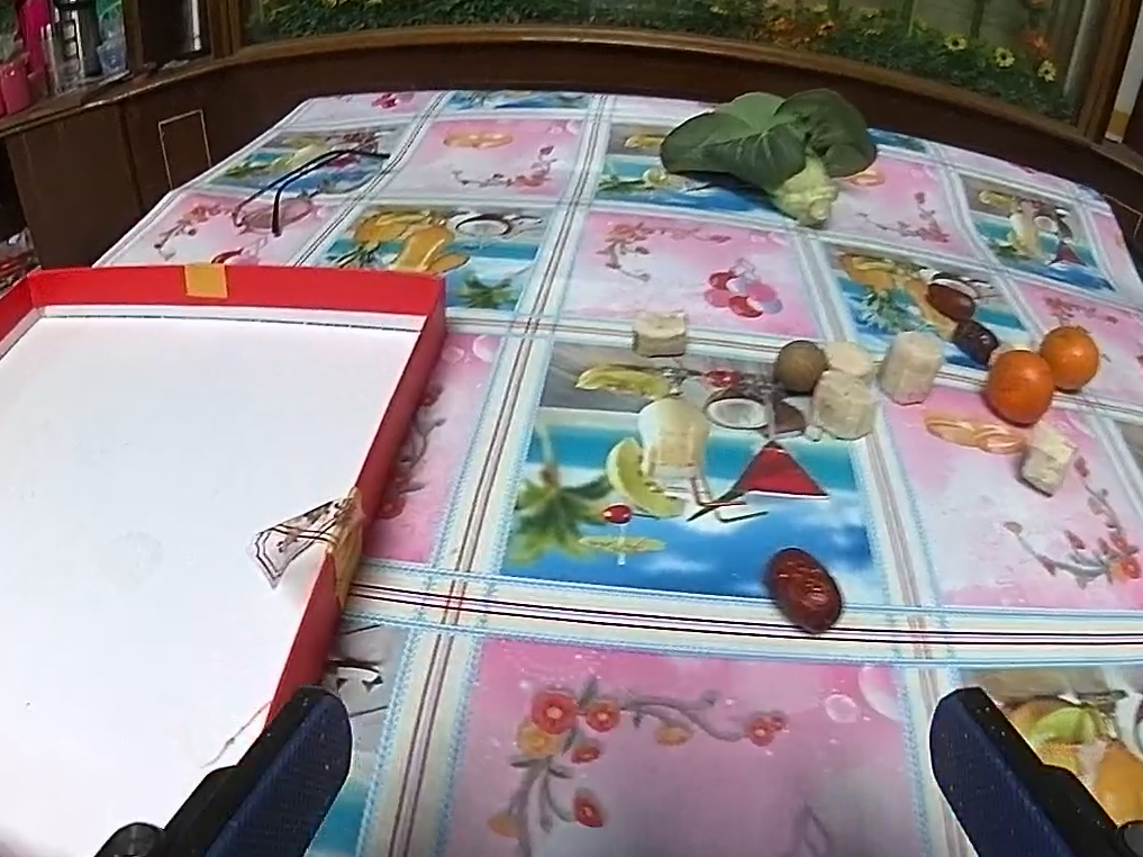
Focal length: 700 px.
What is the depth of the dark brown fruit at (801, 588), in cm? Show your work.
True size ≈ 2.7 cm
Endpoints: (774, 553), (831, 626)
Size in the image = sqrt((831 - 774)^2 + (626 - 553)^2) = 93 px
Distance from the camera = focal length * true size / size in the image = 700 * 2.7 / 93 = 20.3 cm
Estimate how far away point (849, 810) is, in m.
0.162
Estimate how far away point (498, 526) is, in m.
0.220
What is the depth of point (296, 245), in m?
0.349
